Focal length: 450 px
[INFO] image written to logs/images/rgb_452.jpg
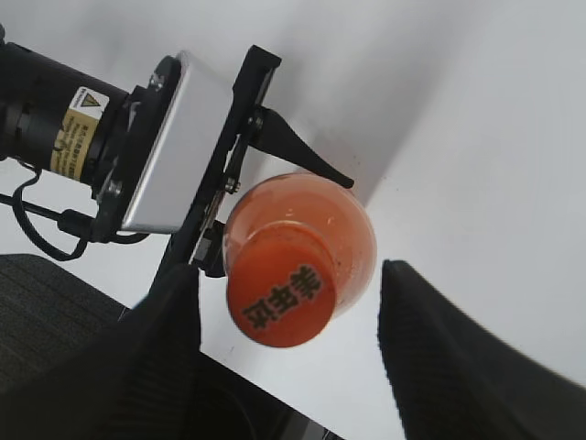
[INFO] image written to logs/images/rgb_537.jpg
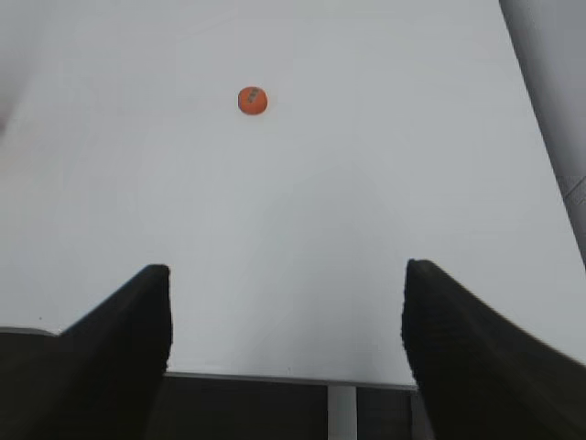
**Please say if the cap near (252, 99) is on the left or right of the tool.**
left

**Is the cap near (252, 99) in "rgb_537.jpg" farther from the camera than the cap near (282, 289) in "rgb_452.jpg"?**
yes

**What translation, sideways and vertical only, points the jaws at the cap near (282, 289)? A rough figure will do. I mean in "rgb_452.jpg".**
2 mm to the left; 6 mm up

